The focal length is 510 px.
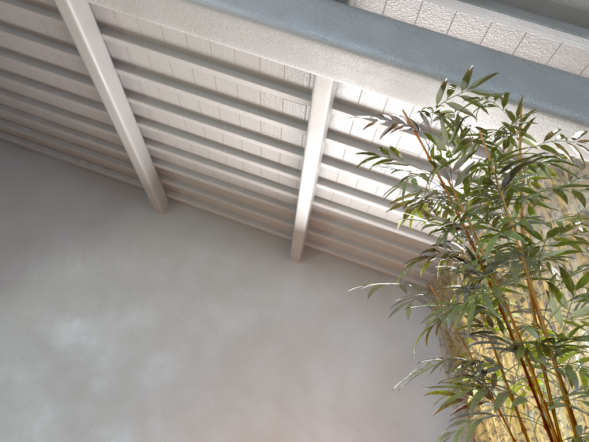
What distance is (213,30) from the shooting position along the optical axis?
9.58 ft

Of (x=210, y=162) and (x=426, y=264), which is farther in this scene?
(x=210, y=162)

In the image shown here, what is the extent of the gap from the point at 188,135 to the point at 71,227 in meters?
2.71

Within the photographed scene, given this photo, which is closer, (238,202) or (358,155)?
(358,155)

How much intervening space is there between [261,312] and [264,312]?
5 centimetres

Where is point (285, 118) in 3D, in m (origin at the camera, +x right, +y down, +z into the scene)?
(-0.08, -0.90, 4.47)

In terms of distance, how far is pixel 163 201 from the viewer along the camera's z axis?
6.92m

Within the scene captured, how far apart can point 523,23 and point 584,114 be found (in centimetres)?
61

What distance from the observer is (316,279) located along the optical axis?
22.5ft

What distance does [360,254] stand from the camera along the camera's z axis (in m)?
6.65

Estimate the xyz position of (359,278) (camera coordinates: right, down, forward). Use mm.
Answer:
(875, 774, 6898)

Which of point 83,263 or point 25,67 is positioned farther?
point 83,263

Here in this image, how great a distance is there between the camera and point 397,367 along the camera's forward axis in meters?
6.46

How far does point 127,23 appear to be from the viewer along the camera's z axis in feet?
13.3

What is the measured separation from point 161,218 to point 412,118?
4.28 metres

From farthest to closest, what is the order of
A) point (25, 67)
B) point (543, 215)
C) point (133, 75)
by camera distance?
point (543, 215), point (25, 67), point (133, 75)

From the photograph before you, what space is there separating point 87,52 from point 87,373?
394 cm

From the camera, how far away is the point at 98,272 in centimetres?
674

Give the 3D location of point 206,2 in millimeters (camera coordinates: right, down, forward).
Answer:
(-475, -1183, 2763)

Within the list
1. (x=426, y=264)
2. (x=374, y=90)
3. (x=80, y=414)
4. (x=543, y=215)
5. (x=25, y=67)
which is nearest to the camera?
(x=426, y=264)

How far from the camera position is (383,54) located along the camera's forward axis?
268 centimetres

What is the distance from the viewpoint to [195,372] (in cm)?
630

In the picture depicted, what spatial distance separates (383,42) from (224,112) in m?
2.32
